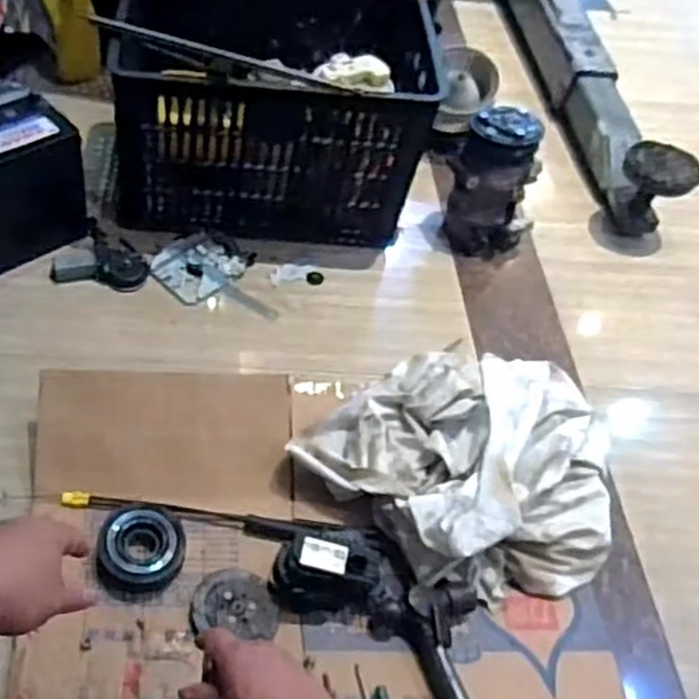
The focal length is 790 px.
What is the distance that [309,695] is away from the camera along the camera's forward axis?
0.525 metres

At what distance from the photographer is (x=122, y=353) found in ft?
3.795

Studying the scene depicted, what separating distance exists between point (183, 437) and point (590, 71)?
1184 millimetres

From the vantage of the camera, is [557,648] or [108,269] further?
[108,269]

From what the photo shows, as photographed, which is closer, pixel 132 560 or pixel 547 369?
pixel 132 560

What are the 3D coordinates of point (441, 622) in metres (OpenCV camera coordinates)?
(0.099, 0.315, 0.904)

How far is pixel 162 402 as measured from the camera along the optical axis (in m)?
1.030

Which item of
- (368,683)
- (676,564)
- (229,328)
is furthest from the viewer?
(229,328)

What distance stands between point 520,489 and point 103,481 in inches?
20.60

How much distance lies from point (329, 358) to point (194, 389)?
0.818 ft

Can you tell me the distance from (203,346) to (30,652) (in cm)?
53.0

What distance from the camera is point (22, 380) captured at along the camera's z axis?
1081mm

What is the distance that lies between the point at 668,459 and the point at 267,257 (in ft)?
2.208

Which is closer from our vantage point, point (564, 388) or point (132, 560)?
point (132, 560)

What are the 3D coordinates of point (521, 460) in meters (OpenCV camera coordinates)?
(0.211, 0.149, 1.051)

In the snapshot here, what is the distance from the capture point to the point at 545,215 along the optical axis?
1.549m

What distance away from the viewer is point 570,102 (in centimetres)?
174.6

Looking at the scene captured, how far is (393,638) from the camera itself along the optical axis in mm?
917

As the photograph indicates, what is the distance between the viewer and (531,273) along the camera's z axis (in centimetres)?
144.4

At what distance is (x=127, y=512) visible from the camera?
2.954ft

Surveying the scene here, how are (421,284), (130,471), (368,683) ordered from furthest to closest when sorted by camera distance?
(421,284), (130,471), (368,683)

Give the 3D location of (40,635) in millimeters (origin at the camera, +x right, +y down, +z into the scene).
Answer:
(-348, 325, 816)

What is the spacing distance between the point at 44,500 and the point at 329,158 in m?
0.700
